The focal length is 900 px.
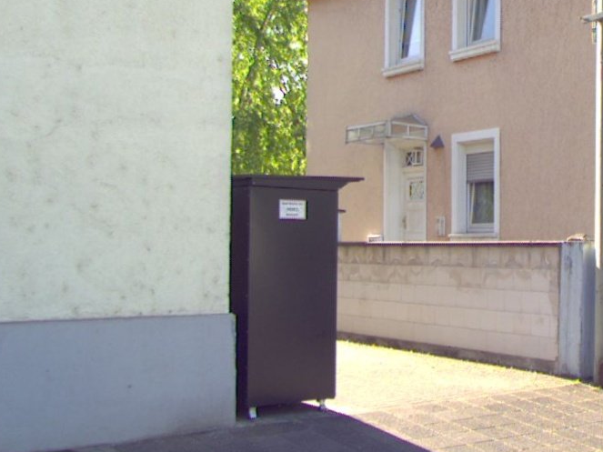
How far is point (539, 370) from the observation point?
9761 millimetres

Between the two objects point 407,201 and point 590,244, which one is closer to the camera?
point 590,244

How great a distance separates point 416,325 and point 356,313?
1.44 meters

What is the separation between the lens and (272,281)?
7654 millimetres

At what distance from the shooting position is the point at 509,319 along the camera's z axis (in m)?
10.5

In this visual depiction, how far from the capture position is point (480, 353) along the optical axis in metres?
10.9

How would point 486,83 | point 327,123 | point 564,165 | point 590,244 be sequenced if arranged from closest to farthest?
point 590,244 < point 564,165 < point 486,83 < point 327,123

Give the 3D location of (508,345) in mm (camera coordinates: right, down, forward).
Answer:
(2466, 1361, 10487)

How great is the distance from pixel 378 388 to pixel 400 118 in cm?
905

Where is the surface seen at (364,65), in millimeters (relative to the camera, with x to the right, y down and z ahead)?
(1369, -3299, 19383)

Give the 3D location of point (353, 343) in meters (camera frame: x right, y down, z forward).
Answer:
(0.75, 1.59, 12.73)

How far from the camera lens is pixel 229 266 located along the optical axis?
7840mm

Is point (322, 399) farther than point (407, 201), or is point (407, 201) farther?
point (407, 201)

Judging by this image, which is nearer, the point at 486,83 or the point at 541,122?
the point at 541,122

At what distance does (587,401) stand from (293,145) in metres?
22.2

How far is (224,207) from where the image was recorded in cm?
740

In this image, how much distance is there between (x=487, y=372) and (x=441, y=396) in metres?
1.49

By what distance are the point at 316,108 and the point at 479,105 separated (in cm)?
573

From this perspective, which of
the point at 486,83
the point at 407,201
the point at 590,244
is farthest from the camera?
the point at 407,201

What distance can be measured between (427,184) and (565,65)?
4002mm

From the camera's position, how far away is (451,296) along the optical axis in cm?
1146

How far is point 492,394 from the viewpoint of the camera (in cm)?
843

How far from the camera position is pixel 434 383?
907 cm
